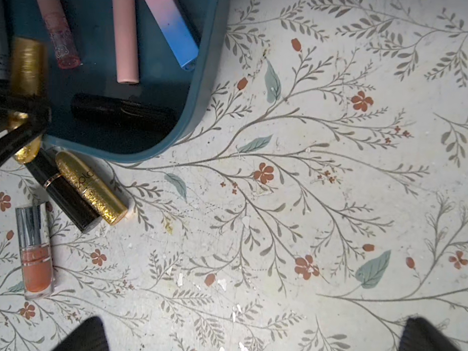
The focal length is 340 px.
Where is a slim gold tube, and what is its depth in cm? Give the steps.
Location: (97, 193)
Opposite edges: (58, 153), (121, 218)
Span in the image = √((121 - 58)² + (218 - 153)²) = 91 px
Real span ≈ 7.3 cm
Depth = focal length · real span / span in the image = 340 · 7.3 / 91 = 27.3 cm
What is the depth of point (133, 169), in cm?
28.9
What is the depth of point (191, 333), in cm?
28.5
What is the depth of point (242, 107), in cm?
27.2
